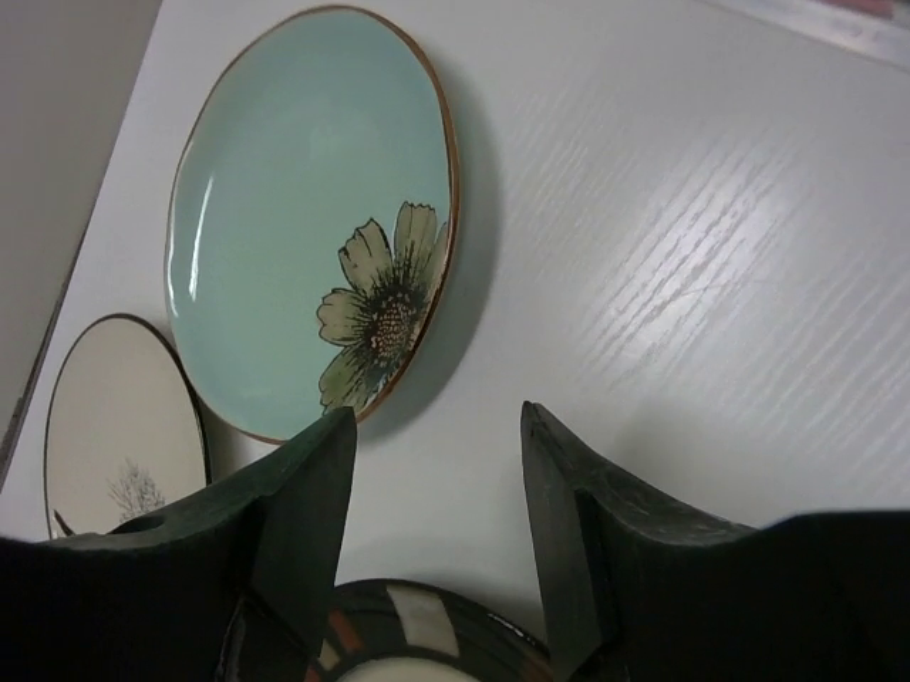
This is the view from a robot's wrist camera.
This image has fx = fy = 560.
lateral move to align with the pale green plate at 306,213:
6.9 centimeters left
tool tip to the pale green plate at 306,213 along axis:
14.9 centimeters
